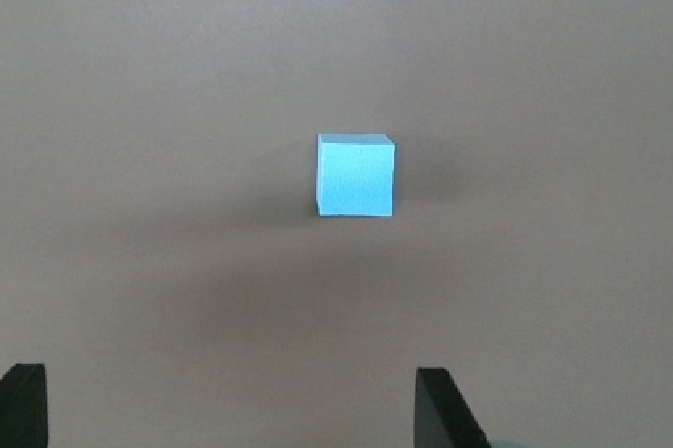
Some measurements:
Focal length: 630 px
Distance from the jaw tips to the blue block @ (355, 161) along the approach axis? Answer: Roughly 13.1 inches.
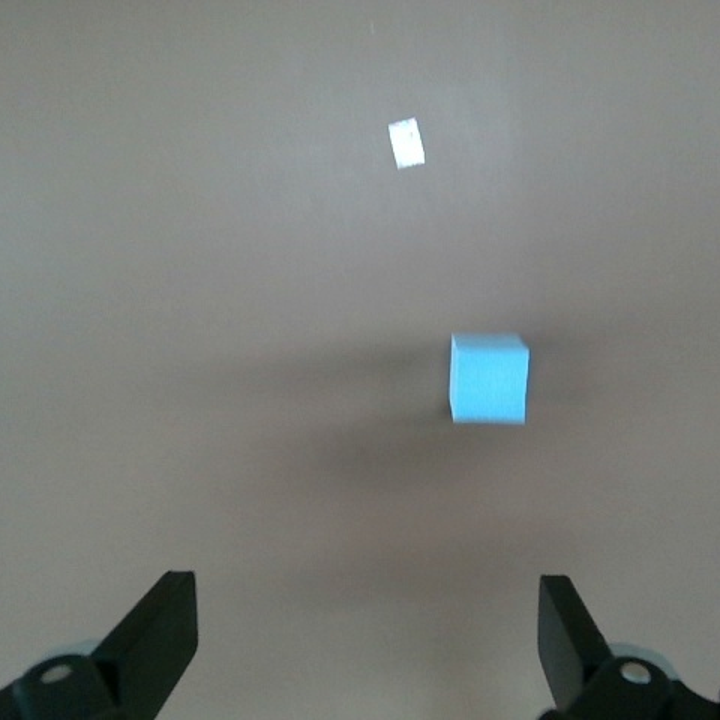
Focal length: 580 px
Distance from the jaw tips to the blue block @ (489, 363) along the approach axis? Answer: Roughly 12.0 inches.
